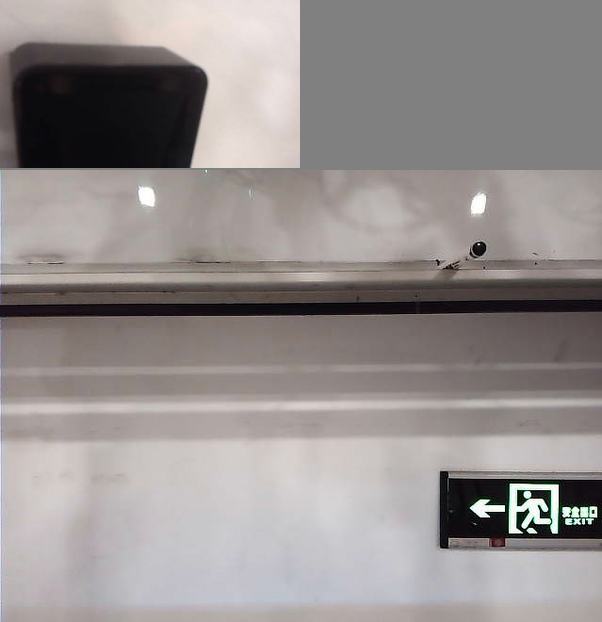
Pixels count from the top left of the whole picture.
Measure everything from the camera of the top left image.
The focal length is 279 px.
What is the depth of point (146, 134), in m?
0.078
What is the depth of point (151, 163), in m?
0.082
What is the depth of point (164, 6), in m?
0.105
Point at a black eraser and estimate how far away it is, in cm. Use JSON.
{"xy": [108, 156], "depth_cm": 7.7}
